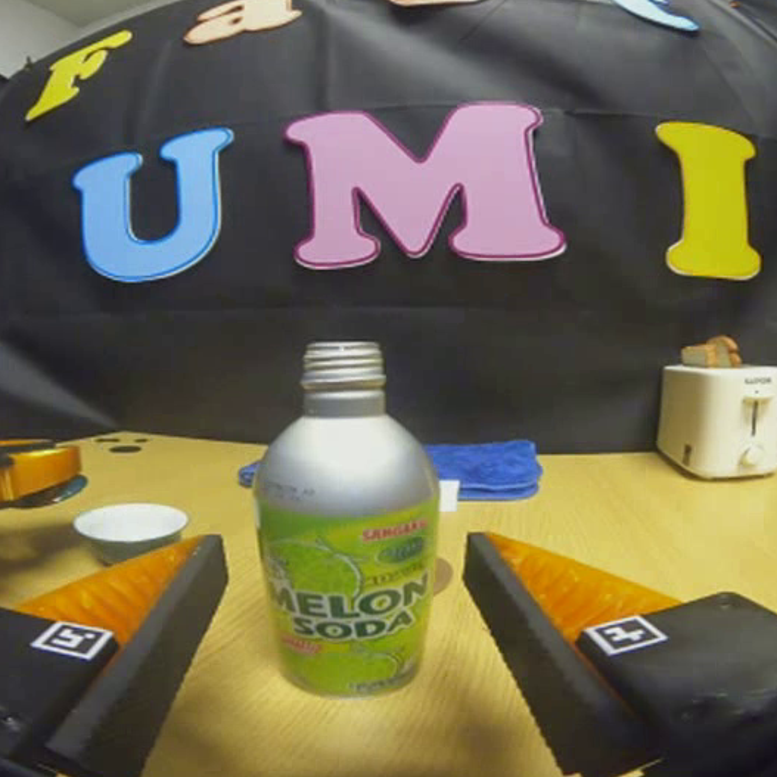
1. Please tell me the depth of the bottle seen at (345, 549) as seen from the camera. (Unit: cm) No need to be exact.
13
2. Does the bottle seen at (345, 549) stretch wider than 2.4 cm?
yep
